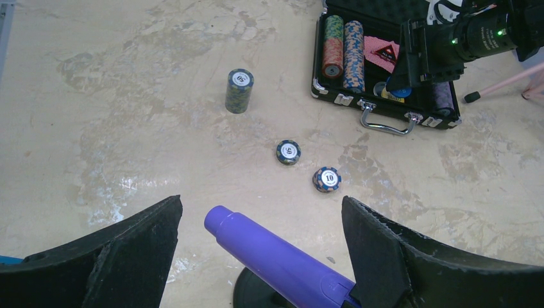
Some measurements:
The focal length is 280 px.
Distance from camera to the spot at 487,238: does it exceed 100 centimeters? Reply YES or NO. -> NO.
What's the depth of the spot at 355,219 in this frame in cm? Roughly is fine. Number only. -> 12
Camera-wise, the spot at 134,160 or the spot at 516,212, which is closer? -> spot at 134,160
